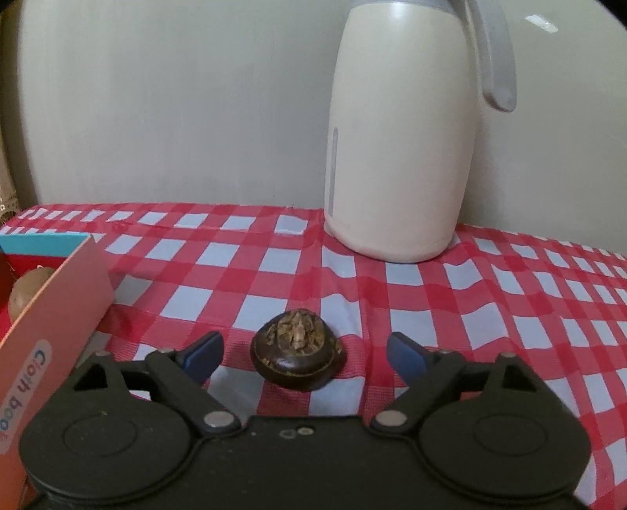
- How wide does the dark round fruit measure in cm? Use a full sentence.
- From the image, the width of the dark round fruit is estimated at 4.1cm.
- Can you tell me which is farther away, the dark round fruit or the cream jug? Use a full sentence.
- Of the dark round fruit and the cream jug, the one with the larger depth is the cream jug.
